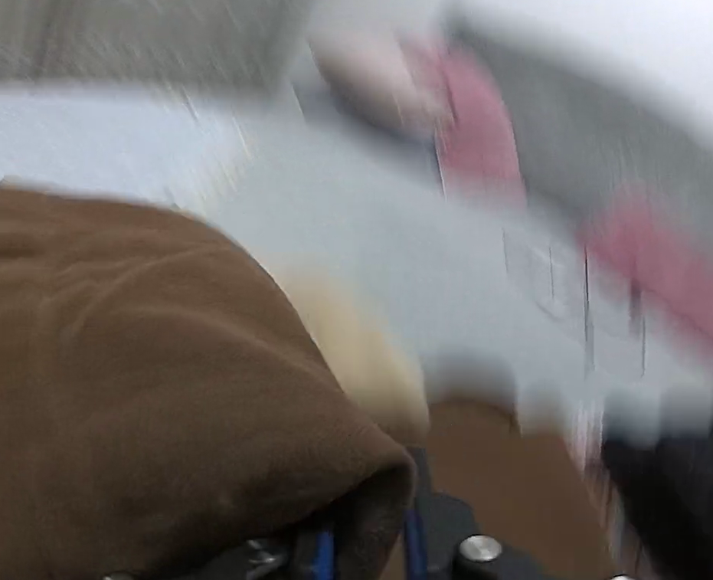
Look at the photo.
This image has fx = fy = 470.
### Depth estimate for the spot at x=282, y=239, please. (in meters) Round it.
0.61 m.

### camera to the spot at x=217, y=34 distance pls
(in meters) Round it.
2.17 m.

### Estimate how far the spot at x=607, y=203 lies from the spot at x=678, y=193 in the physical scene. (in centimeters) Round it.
31 cm.

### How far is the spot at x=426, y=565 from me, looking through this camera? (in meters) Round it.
0.07 m.

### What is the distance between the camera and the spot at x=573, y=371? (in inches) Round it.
25 in.

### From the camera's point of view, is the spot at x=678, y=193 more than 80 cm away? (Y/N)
Y.

